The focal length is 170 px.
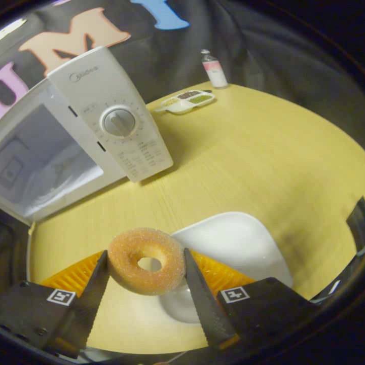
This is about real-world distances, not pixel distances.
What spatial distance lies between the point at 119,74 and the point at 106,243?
0.271 metres

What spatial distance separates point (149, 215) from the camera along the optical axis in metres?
0.238

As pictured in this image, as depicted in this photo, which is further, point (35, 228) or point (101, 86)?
point (35, 228)

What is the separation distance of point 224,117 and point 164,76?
38.1 cm

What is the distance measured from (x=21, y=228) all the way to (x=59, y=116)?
34.4 cm

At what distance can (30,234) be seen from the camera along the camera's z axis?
258mm

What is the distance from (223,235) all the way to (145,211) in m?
0.125

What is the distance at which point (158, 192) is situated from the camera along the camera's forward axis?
26.6 cm

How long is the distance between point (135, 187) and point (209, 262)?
211 mm

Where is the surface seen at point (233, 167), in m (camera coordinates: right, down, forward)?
(0.085, -0.028, 0.262)

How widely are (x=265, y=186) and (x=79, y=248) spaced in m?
0.324

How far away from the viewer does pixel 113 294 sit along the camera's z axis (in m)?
0.156

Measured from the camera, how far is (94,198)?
0.297 meters

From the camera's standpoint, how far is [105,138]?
0.190m

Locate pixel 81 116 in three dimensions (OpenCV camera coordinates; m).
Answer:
(-0.119, -0.096, 0.155)

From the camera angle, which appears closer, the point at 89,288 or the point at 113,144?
the point at 89,288

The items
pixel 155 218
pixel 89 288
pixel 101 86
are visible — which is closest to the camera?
pixel 89 288

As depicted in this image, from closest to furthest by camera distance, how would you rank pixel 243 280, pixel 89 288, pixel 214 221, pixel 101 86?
pixel 89 288 → pixel 243 280 → pixel 101 86 → pixel 214 221

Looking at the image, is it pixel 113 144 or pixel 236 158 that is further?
pixel 236 158

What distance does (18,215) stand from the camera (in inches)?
9.54

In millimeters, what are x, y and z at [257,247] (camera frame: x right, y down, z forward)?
(94, 84, 165)

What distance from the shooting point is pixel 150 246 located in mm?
131

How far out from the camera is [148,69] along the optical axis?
484mm
